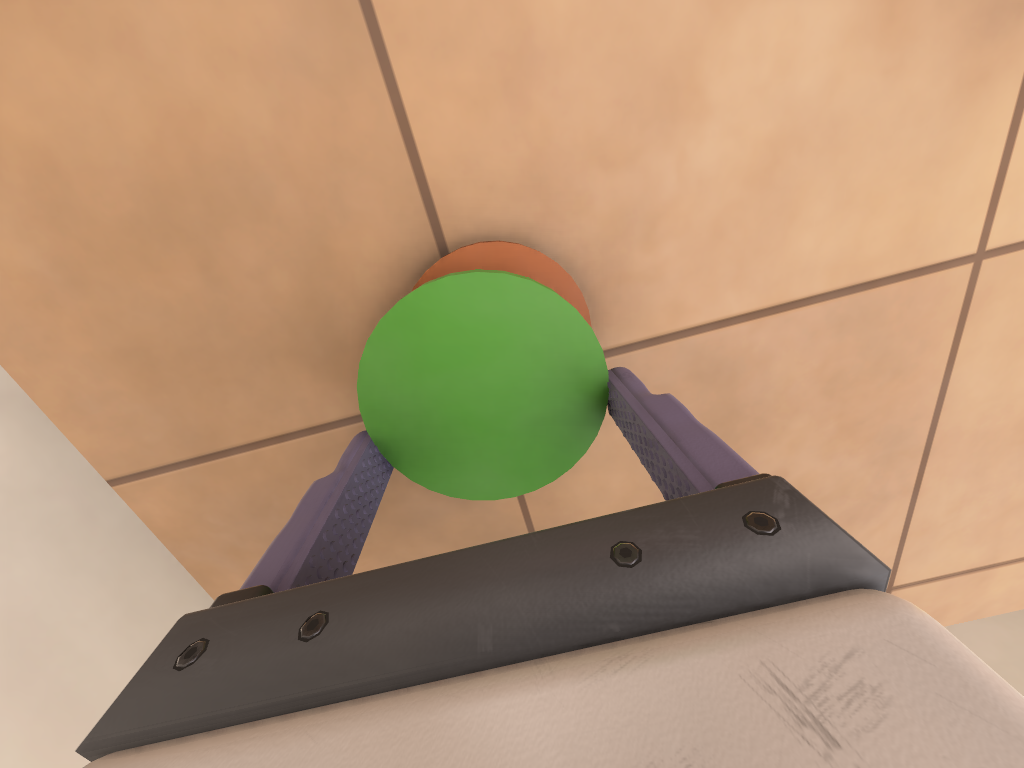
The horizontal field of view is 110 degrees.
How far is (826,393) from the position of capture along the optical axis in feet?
0.687

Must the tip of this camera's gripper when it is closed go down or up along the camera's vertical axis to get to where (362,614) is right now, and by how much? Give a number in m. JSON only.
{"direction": "down", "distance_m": 0.021}

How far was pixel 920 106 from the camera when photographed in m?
0.154

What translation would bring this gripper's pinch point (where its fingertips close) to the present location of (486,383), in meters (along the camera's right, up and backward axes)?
(-0.002, 0.015, 0.016)

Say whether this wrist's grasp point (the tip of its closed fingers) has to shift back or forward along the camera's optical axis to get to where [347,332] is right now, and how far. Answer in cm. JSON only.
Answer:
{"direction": "forward", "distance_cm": 2.5}

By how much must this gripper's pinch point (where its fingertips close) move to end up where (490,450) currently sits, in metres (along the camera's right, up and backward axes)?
(-0.001, -0.012, 0.005)

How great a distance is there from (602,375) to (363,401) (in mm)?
91

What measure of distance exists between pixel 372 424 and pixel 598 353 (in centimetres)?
9.0

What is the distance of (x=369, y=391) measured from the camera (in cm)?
13.4

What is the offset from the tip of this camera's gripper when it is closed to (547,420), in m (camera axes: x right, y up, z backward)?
(0.022, 0.001, 0.008)

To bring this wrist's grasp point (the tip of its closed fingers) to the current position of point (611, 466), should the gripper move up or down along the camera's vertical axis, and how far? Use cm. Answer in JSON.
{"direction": "down", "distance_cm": 3.5}

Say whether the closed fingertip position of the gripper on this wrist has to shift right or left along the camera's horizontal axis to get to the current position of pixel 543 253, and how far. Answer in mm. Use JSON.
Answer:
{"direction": "right", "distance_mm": 22}

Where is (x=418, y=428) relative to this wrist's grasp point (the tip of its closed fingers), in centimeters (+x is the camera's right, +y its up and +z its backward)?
(-2.9, -0.2, 1.1)

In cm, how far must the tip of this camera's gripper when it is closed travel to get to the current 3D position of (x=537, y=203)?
9.7

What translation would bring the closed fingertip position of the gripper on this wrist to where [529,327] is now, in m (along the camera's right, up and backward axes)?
(0.014, 0.035, 0.024)

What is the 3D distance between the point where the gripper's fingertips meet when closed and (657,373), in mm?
100

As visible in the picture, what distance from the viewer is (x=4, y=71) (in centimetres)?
13.1

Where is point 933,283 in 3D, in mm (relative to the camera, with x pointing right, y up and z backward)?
(219, 52, -187)

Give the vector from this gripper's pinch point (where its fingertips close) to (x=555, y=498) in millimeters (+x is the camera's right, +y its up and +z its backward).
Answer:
(35, -57, -76)

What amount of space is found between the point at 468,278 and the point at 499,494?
0.091m
